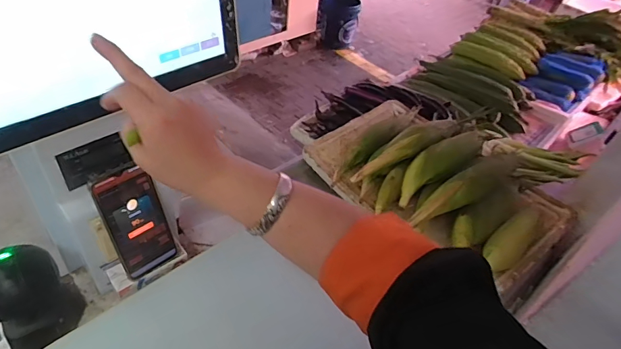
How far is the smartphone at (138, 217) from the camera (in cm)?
53.9
